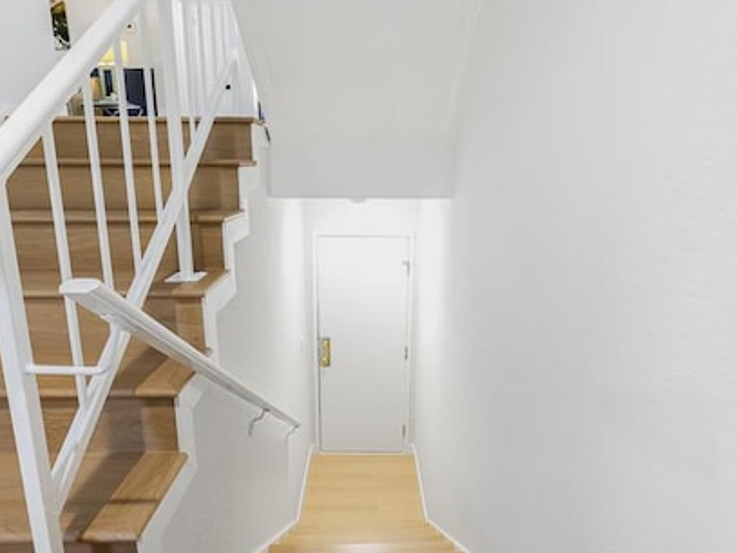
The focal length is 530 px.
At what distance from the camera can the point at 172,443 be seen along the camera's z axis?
1416 millimetres

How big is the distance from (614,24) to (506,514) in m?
1.47

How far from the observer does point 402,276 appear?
4658mm

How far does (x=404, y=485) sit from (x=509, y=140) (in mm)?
3494

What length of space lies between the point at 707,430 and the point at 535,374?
0.72 metres

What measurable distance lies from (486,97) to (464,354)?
1147mm

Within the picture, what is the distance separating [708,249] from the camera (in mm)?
710

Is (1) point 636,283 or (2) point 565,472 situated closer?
(1) point 636,283

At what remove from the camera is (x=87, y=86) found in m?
1.21

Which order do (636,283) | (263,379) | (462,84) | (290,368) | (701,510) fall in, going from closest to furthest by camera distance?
1. (701,510)
2. (636,283)
3. (462,84)
4. (263,379)
5. (290,368)

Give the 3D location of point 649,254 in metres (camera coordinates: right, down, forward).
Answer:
(0.46, -0.04, 0.87)

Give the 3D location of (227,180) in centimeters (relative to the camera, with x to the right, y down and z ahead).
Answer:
(-56, -38, 211)

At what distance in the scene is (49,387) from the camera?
1.42 m

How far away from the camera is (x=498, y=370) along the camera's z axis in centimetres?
184

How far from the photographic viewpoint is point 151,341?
1.20 meters

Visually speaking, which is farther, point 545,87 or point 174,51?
point 174,51

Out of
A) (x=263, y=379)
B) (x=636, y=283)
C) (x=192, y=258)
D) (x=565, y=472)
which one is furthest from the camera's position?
(x=263, y=379)

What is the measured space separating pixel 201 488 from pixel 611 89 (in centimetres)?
157

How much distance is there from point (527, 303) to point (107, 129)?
1.85m

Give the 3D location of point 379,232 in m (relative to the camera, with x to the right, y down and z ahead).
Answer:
(0.10, -0.37, 4.57)

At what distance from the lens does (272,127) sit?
269 centimetres

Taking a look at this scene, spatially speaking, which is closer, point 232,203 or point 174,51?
point 174,51

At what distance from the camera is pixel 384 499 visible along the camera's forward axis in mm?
4227
